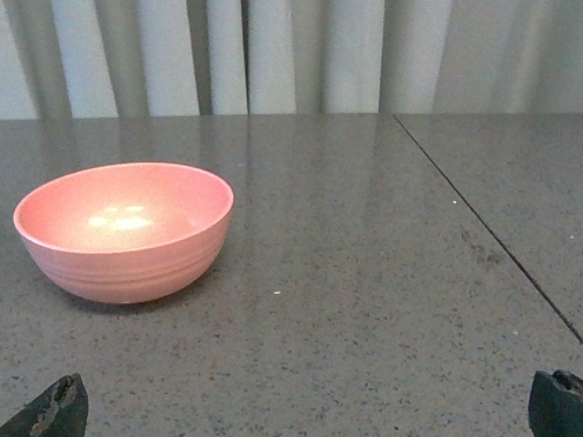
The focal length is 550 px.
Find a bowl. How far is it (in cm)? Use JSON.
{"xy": [126, 232], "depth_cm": 40.9}
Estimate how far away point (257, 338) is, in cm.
31.1
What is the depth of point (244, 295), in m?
0.350
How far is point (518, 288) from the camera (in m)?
0.352
